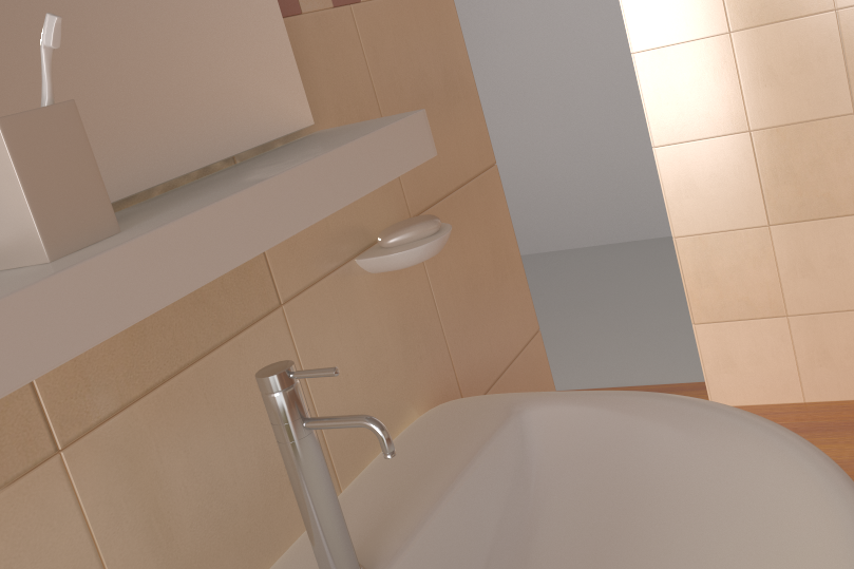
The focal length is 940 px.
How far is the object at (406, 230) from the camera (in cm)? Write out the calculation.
Edge pixels: (378, 239), (440, 221)
Actual span: about 7.3 cm
Span in pixels = sqrt((440 - 378)^2 + (239 - 221)^2) = 65 px
Depth = focal length * actual span / span in pixels = 940 * 7.3 / 65 = 105.6 cm
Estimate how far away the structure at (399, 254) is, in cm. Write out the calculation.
Edge pixels: (355, 260), (451, 229)
Actual span: about 11.5 cm
Span in pixels = sqrt((451 - 355)^2 + (260 - 229)^2) = 101 px
Depth = focal length * actual span / span in pixels = 940 * 11.5 / 101 = 107.0 cm
